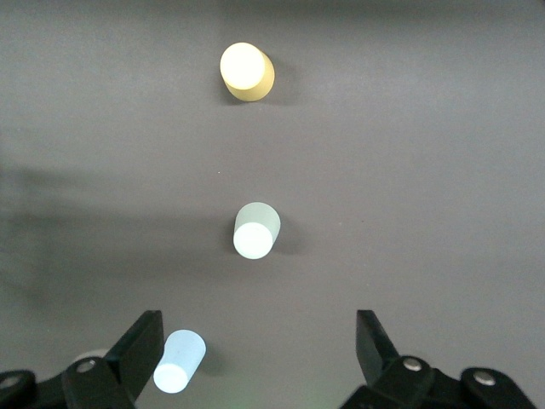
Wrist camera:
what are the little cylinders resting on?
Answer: a flat grey surface
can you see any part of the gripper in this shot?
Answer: yes, at the bottom
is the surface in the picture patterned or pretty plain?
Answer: it's mostly plain, with soft shadows falling across it.
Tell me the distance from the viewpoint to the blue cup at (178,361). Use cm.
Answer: about 53.5 cm
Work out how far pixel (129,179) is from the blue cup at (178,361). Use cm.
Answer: about 30.9 cm
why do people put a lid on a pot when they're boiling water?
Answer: it traps the heat so the water boils faster.
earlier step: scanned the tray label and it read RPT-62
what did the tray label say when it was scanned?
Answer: RPT-62
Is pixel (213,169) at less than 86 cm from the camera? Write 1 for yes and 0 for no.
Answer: 1
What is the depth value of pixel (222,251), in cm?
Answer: about 56.8 cm
